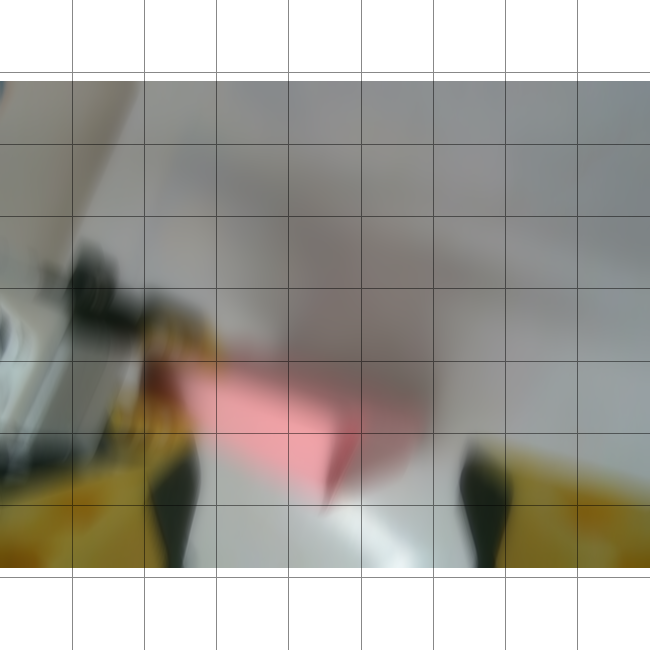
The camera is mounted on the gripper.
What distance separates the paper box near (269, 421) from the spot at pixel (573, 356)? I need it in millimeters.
About 186 mm apart.
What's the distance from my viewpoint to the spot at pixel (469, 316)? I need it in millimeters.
The depth is 278 mm.
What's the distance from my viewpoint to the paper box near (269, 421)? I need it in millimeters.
Its depth is about 198 mm.
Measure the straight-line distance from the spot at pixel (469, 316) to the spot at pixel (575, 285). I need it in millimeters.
About 66 mm apart.
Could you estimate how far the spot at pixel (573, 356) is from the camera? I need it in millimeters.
241 mm, roughly.
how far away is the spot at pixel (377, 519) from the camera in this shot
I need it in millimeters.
It's 284 mm away.
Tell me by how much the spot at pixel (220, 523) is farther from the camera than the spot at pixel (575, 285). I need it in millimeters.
Approximately 112 mm.
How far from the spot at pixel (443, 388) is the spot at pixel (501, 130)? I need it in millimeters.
approx 194 mm
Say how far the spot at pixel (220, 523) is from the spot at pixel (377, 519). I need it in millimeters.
It comes to 157 mm.
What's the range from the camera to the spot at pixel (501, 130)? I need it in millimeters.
The depth is 291 mm.
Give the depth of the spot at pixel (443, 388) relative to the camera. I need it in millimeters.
Close to 278 mm.
